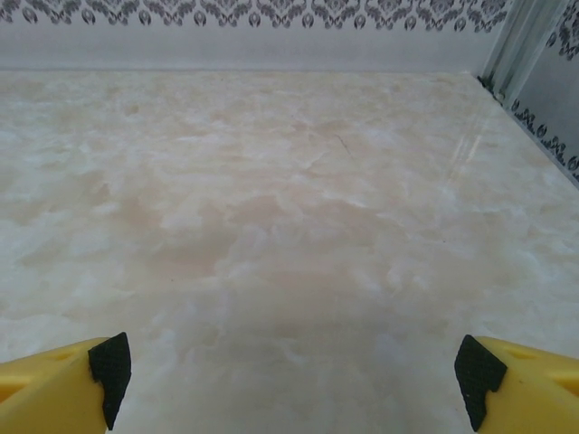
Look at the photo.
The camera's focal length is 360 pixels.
**Of the surface at <436, 365> and the surface at <446, 58>, which is a longer way from the camera?**
Of the pair the surface at <436, 365> and the surface at <446, 58>, the one farther out is the surface at <446, 58>.

**Of the surface at <392, 189> and the surface at <375, 284>, which is a longer way from the camera?**
Of the pair the surface at <392, 189> and the surface at <375, 284>, the one farther out is the surface at <392, 189>.

**Of the surface at <242, 318> and the surface at <489, 80>, which is a longer way from the camera?**
Of the pair the surface at <242, 318> and the surface at <489, 80>, the one farther out is the surface at <489, 80>.

**distance from the surface at <392, 189> to the surface at <375, 284>? Use centimeters.**
As the crow flies, the surface at <392, 189> to the surface at <375, 284> is 9.1 cm.

**distance camera the surface at <74, 251>
Use centimeters.**
From where the picture was taken, the surface at <74, 251> is about 21.9 cm away.

